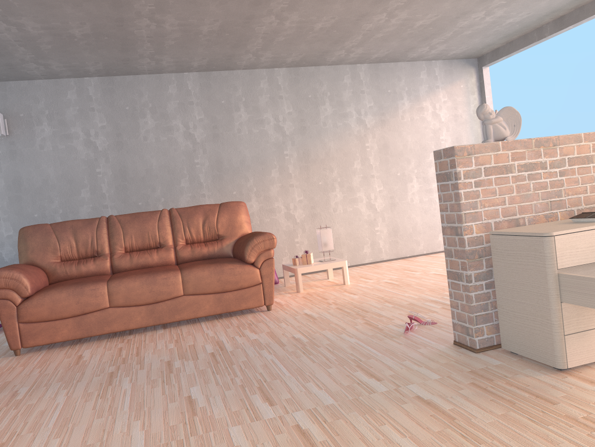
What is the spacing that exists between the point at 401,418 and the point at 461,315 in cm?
91

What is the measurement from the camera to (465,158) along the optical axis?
102 inches

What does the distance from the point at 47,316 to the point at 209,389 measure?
189 cm

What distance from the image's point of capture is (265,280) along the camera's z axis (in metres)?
4.28

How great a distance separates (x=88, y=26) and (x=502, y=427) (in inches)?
159

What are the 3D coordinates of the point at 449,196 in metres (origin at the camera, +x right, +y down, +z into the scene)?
(0.79, -0.14, 2.68)

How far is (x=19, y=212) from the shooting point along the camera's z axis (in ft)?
17.5

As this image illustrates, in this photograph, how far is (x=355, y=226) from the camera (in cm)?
636

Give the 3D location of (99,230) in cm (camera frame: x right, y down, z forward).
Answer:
(-178, 7, 463)

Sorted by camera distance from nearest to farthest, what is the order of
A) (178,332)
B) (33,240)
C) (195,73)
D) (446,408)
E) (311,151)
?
(446,408) < (178,332) < (33,240) < (195,73) < (311,151)

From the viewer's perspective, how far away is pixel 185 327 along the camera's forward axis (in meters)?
4.06

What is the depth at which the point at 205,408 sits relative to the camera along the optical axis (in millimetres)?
2324

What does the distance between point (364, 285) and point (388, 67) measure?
9.87 feet

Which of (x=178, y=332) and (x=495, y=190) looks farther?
(x=178, y=332)

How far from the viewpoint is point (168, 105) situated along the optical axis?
18.9ft

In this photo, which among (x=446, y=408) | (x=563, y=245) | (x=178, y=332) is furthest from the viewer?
(x=178, y=332)

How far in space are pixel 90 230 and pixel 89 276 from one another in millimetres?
430

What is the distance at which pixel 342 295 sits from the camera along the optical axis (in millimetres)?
4579

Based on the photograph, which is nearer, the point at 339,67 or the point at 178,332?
the point at 178,332

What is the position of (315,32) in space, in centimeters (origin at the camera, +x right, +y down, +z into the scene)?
(17, -184, 497)

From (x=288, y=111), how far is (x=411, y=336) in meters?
3.74

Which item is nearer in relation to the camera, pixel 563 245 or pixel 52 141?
pixel 563 245

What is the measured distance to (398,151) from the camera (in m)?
6.52
